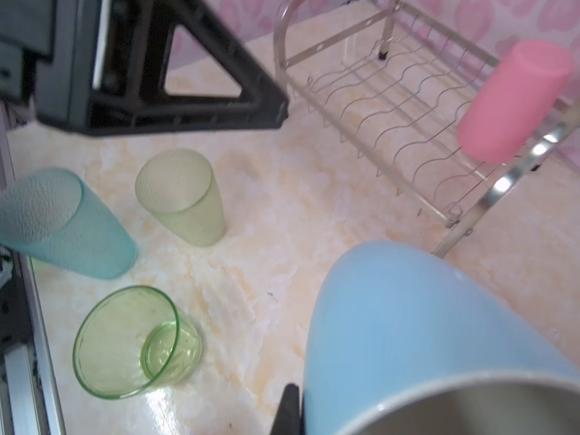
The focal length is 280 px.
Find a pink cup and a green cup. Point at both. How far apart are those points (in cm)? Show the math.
Pink cup: at (509, 108), depth ~ 31.3 cm
Green cup: at (138, 340), depth ~ 30.0 cm
Difference in the image plane ~ 46.7 cm
Depth difference = 31.3 - 30.0 = 1.3 cm
Total distance = sqrt(difference in the image plane**2 + depth difference**2) = sqrt(46.7**2 + 1.3**2) = 46.7 cm
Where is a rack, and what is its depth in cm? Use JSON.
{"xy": [394, 96], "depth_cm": 48.4}
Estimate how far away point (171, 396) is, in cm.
29.2
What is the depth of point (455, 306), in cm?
7.8
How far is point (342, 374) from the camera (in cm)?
7.1
